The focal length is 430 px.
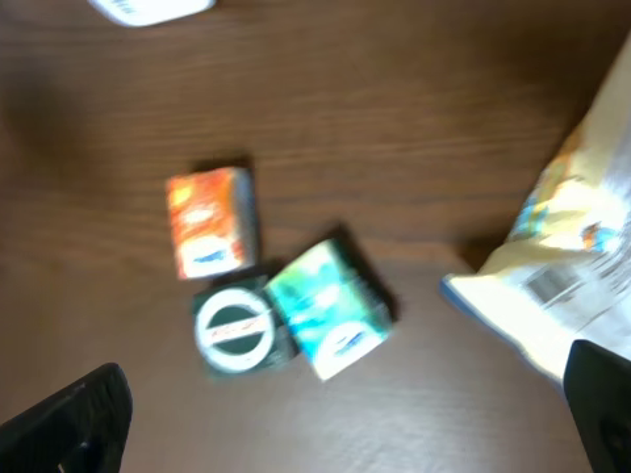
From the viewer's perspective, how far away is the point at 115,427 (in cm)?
9.1

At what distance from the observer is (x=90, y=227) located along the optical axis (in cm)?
37.1

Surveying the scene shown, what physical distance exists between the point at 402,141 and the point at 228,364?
0.195 m

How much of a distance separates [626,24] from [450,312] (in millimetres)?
205

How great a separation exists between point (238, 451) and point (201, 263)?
0.145 meters

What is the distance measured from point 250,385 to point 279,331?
6.2 cm

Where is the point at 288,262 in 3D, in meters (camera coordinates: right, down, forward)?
(-0.019, 0.019, 0.311)

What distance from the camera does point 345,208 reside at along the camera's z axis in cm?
29.9

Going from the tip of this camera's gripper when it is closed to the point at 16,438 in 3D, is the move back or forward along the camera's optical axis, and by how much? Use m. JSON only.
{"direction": "back", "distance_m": 0.028}

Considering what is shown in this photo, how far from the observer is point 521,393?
0.851 feet

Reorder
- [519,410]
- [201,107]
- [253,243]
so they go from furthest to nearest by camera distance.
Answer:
[201,107] > [253,243] > [519,410]

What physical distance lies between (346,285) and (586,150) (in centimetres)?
15.8

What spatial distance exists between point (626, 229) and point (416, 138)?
133 mm

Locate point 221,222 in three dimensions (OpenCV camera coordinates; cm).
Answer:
(-6.4, -1.0, 29.7)

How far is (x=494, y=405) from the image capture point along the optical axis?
0.264 m

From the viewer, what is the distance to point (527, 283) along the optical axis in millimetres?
215

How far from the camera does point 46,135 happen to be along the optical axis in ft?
1.277

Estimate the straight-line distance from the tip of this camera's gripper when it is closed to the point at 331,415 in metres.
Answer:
0.224

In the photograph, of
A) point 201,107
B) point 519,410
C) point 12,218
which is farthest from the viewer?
point 12,218

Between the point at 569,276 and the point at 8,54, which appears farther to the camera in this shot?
the point at 8,54

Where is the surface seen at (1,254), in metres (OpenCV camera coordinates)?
(-0.288, 0.016, 0.404)

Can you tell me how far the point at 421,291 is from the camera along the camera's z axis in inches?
11.05

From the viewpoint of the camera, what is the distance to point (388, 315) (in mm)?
282

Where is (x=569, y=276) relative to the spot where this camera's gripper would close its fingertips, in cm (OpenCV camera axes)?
(12.7, -1.4, 11.9)

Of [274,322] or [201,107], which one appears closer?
[274,322]

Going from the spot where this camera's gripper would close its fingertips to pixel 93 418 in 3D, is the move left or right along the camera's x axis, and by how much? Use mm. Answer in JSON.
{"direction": "left", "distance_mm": 47}

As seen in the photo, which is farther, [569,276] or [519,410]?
[519,410]
